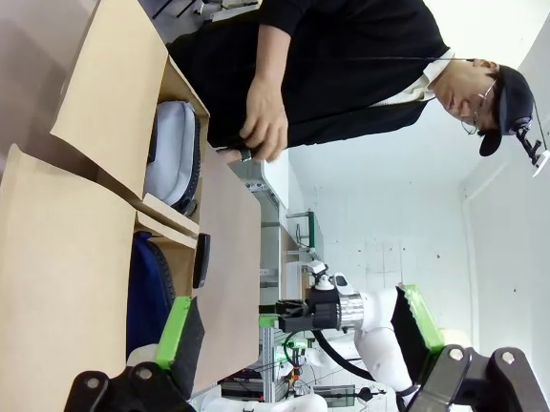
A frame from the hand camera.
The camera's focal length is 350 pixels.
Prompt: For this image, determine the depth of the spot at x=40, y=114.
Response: about 34.2 centimeters

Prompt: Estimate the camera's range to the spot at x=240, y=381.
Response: about 232.1 centimeters

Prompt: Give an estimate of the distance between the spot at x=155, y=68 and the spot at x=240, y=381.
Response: about 239.6 centimeters

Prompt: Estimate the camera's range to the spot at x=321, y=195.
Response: about 362.6 centimeters

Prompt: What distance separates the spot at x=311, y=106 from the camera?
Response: about 78.0 centimeters

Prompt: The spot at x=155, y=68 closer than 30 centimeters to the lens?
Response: no

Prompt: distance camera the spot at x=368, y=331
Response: about 70.3 centimeters

